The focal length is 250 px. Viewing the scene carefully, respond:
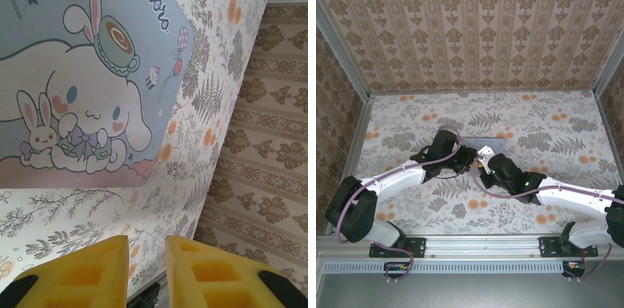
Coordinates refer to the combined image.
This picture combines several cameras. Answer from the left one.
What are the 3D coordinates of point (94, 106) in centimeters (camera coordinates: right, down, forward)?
(-3.1, -2.5, 12.8)

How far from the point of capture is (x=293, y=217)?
1.994 ft

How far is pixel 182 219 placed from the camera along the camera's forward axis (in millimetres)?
551

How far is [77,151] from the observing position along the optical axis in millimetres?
127

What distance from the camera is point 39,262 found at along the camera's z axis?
0.744ft

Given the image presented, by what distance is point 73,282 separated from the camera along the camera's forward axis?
0.229 ft

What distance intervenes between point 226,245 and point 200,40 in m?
0.526

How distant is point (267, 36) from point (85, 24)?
2.285 feet

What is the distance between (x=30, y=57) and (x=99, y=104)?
43mm

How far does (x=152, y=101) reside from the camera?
0.567 ft

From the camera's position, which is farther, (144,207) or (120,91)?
(144,207)

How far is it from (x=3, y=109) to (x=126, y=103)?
0.237ft

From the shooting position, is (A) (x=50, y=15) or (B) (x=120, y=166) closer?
(A) (x=50, y=15)

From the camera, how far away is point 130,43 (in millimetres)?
136

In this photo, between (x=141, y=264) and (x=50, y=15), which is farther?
(x=141, y=264)

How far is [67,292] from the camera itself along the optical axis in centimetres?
5.8

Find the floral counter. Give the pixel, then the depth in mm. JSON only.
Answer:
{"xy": [31, 218], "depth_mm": 205}

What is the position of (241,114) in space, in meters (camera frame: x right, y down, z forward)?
(0.236, -0.106, 0.683)
